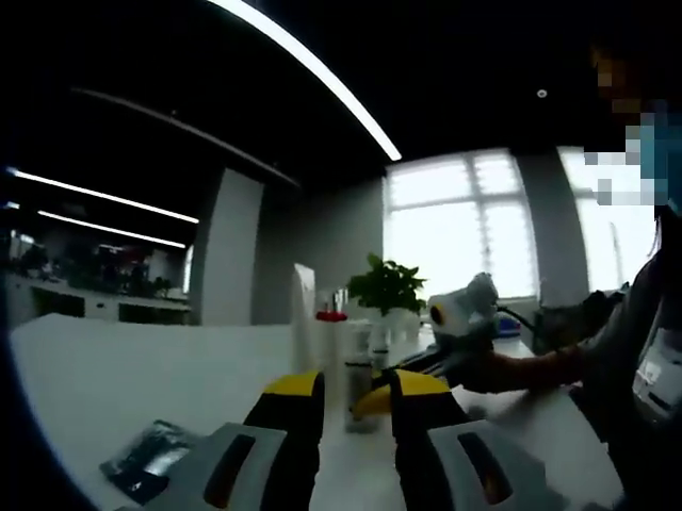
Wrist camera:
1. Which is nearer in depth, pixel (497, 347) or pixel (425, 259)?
Pixel (497, 347).
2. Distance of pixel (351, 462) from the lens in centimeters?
About 14 centimeters.
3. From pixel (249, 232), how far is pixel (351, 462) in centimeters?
About 324 centimeters.
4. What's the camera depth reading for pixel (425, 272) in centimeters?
About 246 centimeters.
